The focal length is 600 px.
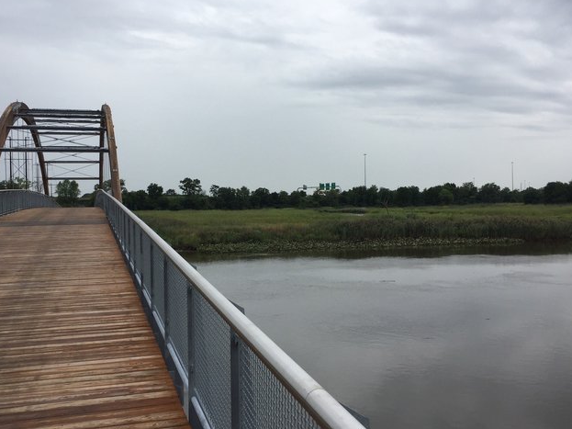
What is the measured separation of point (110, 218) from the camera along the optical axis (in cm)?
1524

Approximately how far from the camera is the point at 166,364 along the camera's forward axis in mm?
4320

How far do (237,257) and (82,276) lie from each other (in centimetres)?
2528

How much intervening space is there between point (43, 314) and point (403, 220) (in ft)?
140

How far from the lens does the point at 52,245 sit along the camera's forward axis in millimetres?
11396

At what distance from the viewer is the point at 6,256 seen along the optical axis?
32.3 feet

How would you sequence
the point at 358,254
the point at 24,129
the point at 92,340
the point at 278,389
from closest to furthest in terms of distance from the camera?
the point at 278,389 → the point at 92,340 → the point at 24,129 → the point at 358,254

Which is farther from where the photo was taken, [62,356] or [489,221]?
[489,221]

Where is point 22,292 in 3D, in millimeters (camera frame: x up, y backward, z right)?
(-922, -6919, -3110)

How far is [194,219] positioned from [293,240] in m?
15.6

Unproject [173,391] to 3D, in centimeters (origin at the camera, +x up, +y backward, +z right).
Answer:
(-114, -381, -72)

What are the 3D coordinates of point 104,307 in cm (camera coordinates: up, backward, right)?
(-96, -612, -189)

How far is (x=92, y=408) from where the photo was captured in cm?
349

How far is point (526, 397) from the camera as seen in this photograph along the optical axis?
36.5 feet

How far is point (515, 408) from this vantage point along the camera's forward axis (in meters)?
10.7

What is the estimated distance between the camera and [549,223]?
44917mm

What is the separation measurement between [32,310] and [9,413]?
2744 millimetres

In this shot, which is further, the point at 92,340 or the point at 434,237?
the point at 434,237

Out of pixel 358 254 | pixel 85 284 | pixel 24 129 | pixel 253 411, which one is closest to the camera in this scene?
pixel 253 411

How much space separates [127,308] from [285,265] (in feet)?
75.4

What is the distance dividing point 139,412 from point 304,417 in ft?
6.49

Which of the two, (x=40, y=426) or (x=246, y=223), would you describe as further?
(x=246, y=223)

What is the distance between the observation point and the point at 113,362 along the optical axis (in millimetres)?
4362
